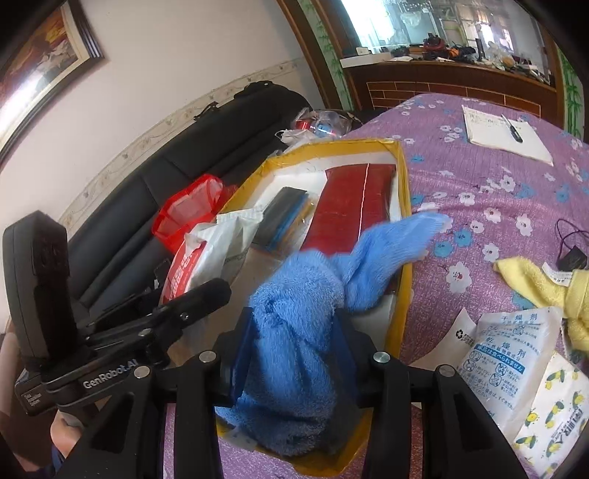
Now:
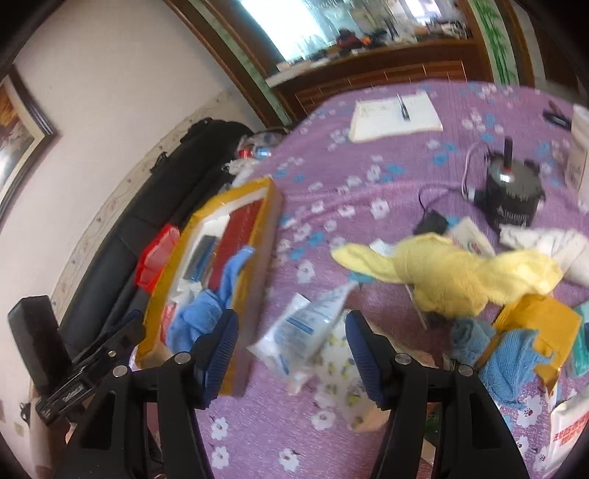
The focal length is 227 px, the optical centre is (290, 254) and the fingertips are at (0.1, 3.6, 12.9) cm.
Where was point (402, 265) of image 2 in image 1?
[579, 297]
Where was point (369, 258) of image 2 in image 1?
[540, 280]
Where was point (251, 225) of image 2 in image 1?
[378, 191]
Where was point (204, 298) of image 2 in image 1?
[322, 273]
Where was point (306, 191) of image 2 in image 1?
[437, 176]
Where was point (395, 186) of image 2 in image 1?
[538, 207]
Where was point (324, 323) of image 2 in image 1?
[535, 358]
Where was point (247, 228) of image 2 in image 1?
[371, 194]
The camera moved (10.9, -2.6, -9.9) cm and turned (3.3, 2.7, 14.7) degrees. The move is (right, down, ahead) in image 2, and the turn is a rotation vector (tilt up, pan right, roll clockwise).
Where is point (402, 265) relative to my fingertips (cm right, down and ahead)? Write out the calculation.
Match in image 1: (579, 297)
Lens distortion: too large to triangulate
Depth ≈ 15.5 cm
Right of the camera ≈ 8.4 cm
Down from the camera ≈ 0.8 cm
Offset = (right, down, depth) - fingertips = (8.4, 0.8, 15.5) - (0.1, 3.6, 12.9) = (8.3, -2.8, 2.6) cm
Is that point where the fingertips would close? no
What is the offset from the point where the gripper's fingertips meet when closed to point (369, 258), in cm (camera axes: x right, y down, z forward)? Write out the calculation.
Match in image 1: (540, 280)
Lens distortion: too large to triangulate
Depth ≈ 19.3 cm
Right of the camera ≈ 7.0 cm
Down from the camera ≈ 0.4 cm
Offset = (right, down, depth) - fingertips = (7.0, 0.4, 19.3) - (0.1, 3.6, 12.9) = (6.9, -3.2, 6.4) cm
Is that point where the fingertips would close? no
